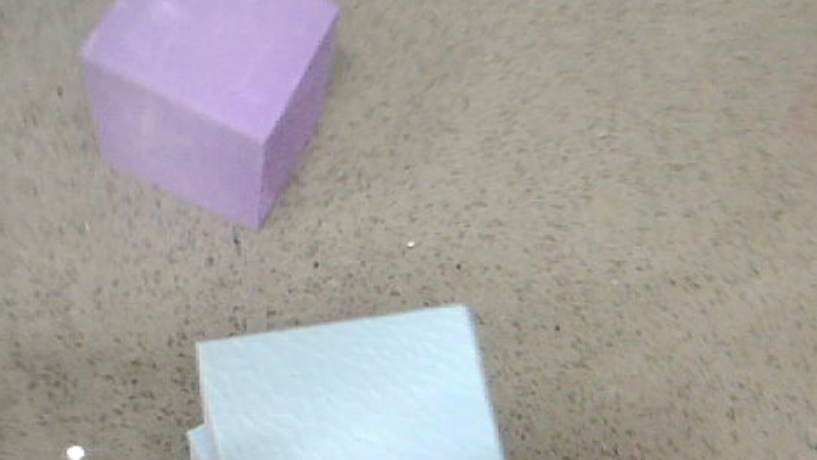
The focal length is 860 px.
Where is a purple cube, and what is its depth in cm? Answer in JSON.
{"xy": [209, 58], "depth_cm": 26.7}
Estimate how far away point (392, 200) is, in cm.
33.9
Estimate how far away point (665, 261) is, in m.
0.363
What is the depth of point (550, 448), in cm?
32.1
